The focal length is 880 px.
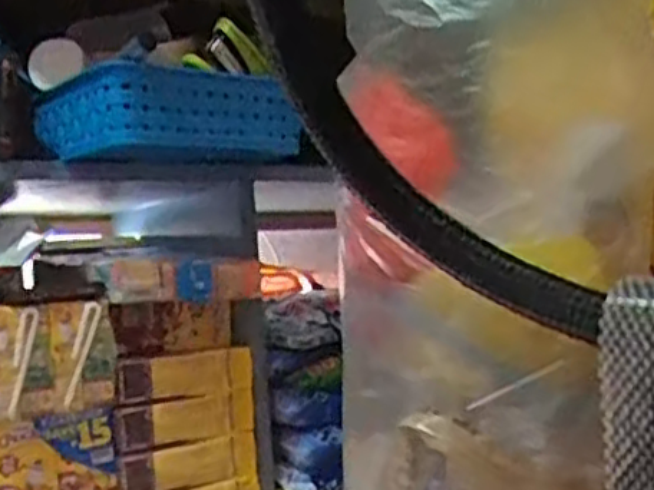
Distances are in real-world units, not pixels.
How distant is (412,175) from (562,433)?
187 millimetres

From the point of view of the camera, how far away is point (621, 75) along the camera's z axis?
60.5 centimetres

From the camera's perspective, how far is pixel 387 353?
0.59m

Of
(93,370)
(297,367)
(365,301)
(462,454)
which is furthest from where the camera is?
(297,367)

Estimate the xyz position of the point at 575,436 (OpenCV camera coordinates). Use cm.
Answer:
(15.6, 12.0, 55.4)

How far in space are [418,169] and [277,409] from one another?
0.35 meters

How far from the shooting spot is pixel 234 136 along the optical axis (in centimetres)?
74.6

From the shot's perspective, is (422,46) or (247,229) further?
(247,229)

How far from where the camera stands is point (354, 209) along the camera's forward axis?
0.59 meters

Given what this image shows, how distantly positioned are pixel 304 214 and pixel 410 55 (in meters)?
0.65

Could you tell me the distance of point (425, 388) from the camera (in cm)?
55.9

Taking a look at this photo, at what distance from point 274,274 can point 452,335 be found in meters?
0.66

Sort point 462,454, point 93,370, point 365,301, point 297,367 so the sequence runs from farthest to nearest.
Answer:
1. point 297,367
2. point 93,370
3. point 365,301
4. point 462,454

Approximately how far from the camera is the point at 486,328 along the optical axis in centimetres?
55.4

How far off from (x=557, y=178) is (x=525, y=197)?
0.10 meters

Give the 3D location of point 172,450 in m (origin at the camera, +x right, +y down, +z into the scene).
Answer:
(-0.134, 0.179, 0.759)

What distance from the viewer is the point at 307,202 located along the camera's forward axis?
117.6 centimetres

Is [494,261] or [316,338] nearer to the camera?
[494,261]

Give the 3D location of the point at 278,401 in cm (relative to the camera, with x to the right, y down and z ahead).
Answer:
(-4.5, 14.9, 82.8)

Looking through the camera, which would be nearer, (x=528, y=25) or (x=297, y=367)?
(x=528, y=25)

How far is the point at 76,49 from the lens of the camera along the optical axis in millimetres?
732

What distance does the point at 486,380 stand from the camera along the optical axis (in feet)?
1.83

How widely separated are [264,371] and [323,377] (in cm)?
5.6
